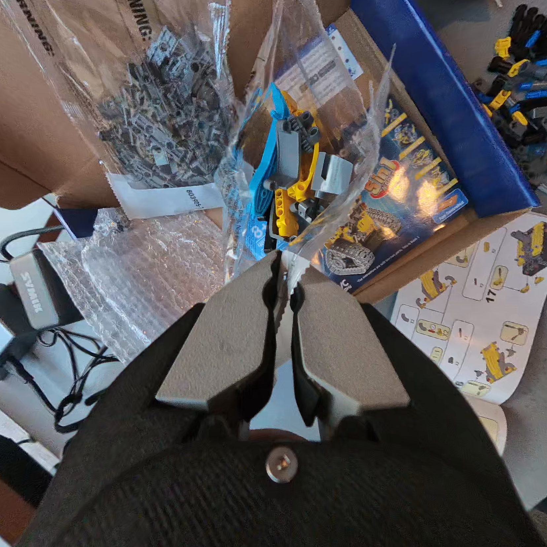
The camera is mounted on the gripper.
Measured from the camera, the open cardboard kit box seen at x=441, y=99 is 202 millimetres away.
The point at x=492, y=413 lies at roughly 241 millimetres from the camera.
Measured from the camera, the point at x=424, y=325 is 247 millimetres away.
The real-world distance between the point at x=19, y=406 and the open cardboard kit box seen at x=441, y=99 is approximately 571 millimetres.
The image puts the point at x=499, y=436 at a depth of 232 millimetres.
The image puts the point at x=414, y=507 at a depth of 43 millimetres.
